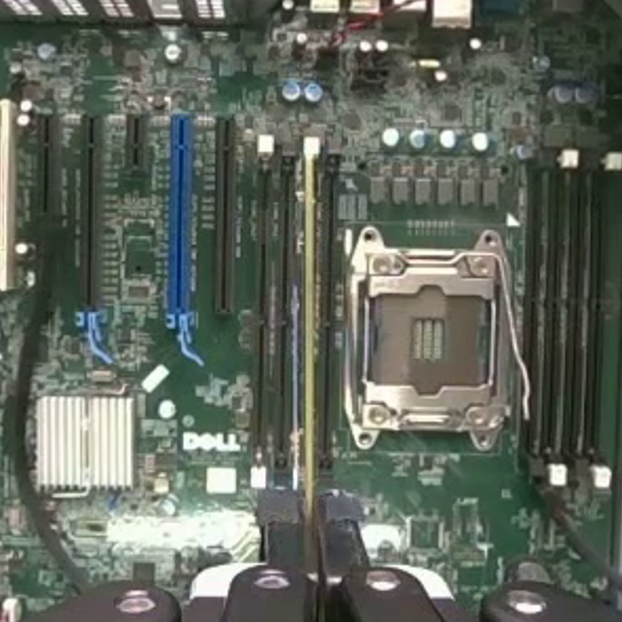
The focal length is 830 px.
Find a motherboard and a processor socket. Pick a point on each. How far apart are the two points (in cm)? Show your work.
Motherboard: at (245, 235), depth ≈ 38.5 cm
Processor socket: at (426, 329), depth ≈ 38.5 cm
Offset in the image plane ≈ 9.5 cm
Depth offset = 38.5 − 38.5 = 0.0 cm
Straight-line distance = √(offset in the image plane² + depth offset²) = √(9.5² + 0.0²) = 9.5 cm
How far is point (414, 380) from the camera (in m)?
0.385
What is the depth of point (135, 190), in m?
0.385
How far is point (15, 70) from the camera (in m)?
0.379
